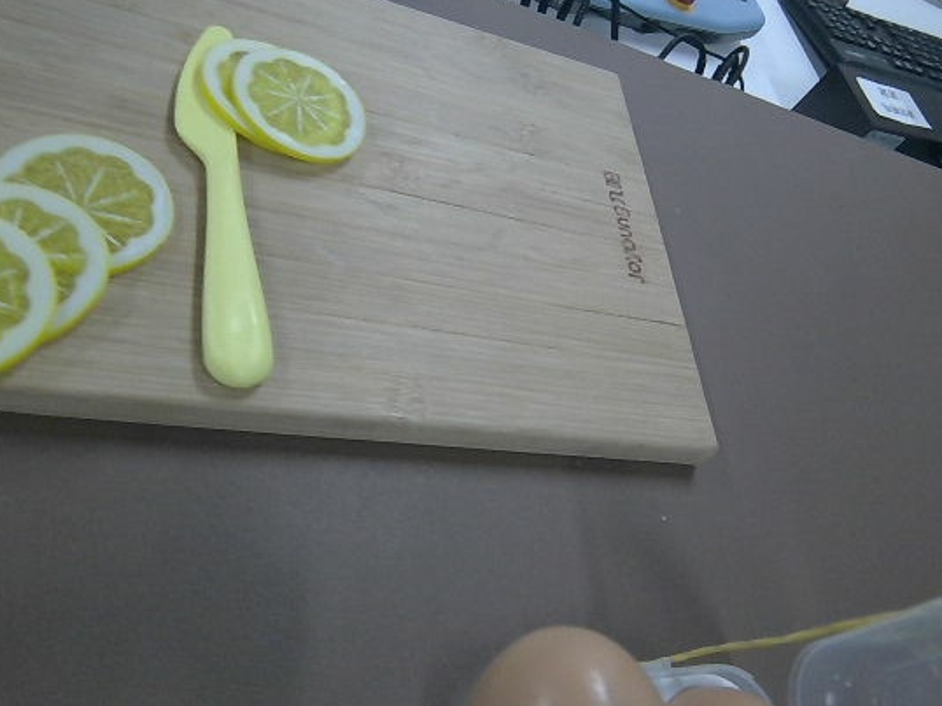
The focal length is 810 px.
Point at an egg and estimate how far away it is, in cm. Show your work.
Pixel: (562, 689)
Opposite edges: (473, 689), (655, 689)
Size in the image = 655 - 473 = 182 px
Actual size: about 3.8 cm
Depth = focal length * actual size / size in the image = 810 * 3.8 / 182 = 16.9 cm
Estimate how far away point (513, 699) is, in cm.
16.1
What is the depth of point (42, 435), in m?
0.249
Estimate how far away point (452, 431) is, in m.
0.301
